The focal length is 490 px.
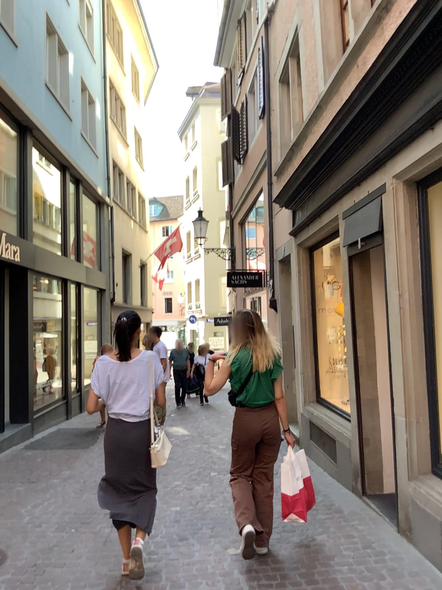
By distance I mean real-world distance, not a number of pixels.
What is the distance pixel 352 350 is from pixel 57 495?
311 cm

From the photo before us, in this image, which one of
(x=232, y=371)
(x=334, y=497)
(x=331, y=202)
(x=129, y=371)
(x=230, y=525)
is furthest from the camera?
(x=331, y=202)

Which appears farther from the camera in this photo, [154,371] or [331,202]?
[331,202]

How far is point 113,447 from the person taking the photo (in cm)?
309

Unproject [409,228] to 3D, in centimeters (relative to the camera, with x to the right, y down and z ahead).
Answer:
(129, -45, 337)

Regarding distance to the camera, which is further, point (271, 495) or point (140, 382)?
point (271, 495)

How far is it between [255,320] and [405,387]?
1.14 m

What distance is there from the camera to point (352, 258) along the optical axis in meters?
4.48

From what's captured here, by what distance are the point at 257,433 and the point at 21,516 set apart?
236 cm

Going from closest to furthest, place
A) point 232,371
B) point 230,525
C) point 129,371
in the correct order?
1. point 129,371
2. point 232,371
3. point 230,525

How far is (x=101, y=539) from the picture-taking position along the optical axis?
11.9 ft

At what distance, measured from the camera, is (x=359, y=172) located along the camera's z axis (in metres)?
3.88

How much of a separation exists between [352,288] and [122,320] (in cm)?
237

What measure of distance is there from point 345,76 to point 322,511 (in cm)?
356

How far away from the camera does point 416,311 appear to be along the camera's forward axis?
3.32 meters

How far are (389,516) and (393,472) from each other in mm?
337

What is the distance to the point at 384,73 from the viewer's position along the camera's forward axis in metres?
3.17

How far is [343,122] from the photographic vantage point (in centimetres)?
387

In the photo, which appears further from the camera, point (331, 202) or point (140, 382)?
point (331, 202)

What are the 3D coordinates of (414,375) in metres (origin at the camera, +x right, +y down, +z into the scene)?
(1.30, 0.56, 3.31)

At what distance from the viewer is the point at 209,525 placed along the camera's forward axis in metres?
3.82

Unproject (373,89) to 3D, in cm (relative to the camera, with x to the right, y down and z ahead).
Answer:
(104, -140, 338)

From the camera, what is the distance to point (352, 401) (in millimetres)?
4508
